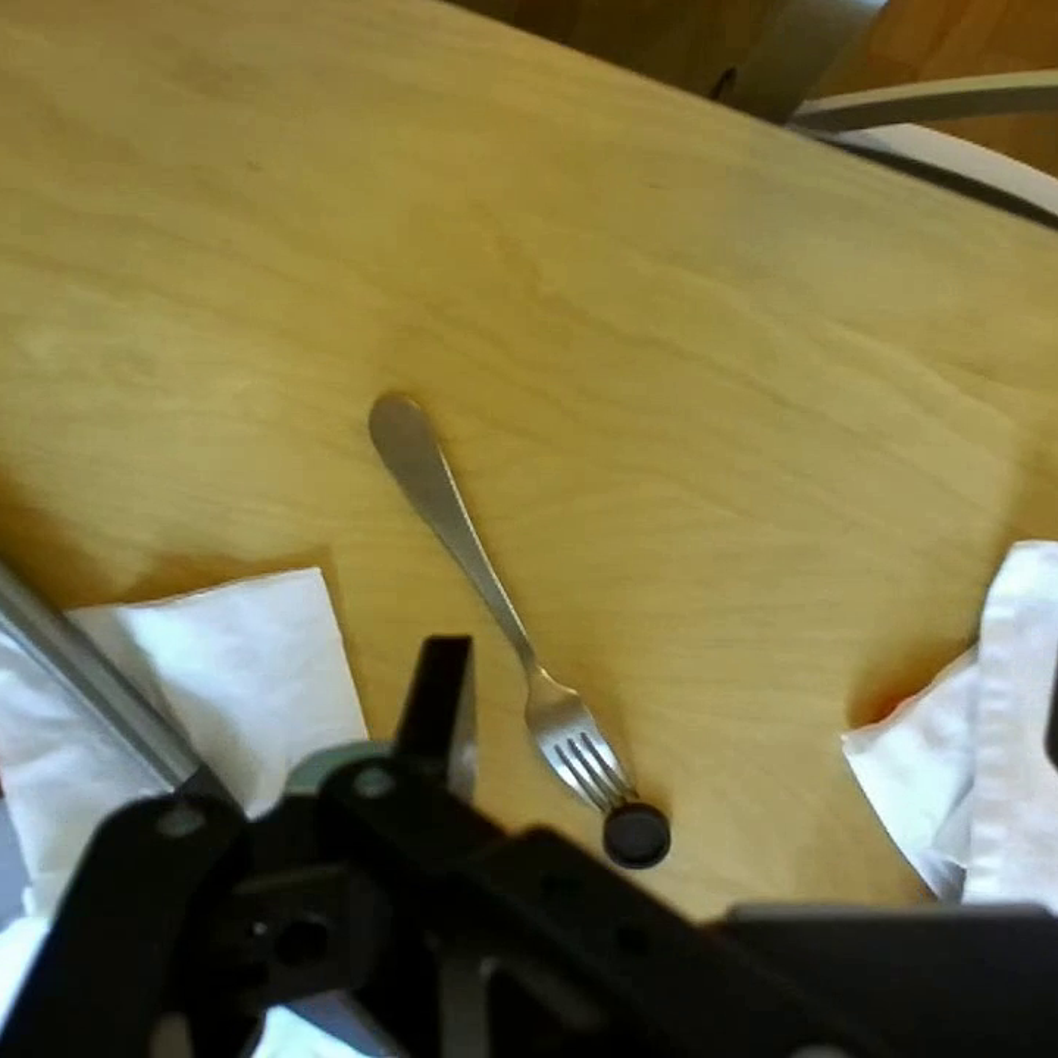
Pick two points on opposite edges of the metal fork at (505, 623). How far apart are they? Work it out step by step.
Real span ≈ 20.9 cm
Edges: (379, 398), (610, 811)
Span in the image = sqrt((610 - 379)^2 + (811 - 398)^2) = 473 px
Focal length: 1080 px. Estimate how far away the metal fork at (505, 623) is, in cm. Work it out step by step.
Distance from the camera = focal length * real span / span in the image = 1080 * 20.9 / 473 = 47.7 cm
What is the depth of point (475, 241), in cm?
41.6
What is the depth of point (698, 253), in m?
0.41
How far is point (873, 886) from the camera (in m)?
0.50
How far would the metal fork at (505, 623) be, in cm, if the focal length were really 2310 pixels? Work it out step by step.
Distance from the camera = focal length * real span / span in the image = 2310 * 20.9 / 473 = 102.1 cm
